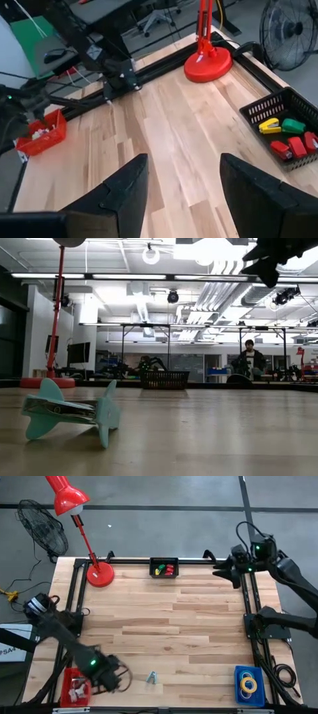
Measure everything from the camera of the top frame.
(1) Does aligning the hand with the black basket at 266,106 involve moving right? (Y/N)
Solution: Y
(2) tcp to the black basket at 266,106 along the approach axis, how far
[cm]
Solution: approx. 35.5 cm
